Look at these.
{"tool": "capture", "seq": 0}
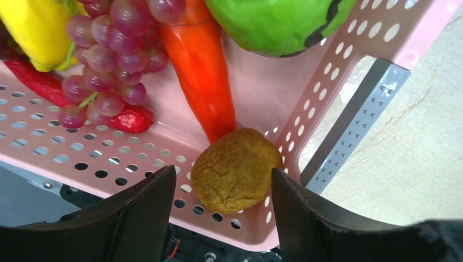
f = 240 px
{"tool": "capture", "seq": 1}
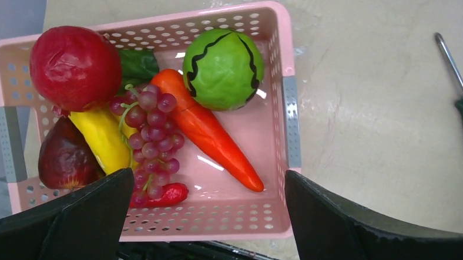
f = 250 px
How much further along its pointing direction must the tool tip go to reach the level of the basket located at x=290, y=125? 7.0 centimeters
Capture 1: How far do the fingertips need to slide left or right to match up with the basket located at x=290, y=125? 6.7 centimeters to the right
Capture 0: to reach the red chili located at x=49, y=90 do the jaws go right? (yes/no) No
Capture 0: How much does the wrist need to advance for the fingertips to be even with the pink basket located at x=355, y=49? 4.7 centimeters
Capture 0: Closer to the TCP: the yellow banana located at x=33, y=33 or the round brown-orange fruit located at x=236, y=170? The round brown-orange fruit
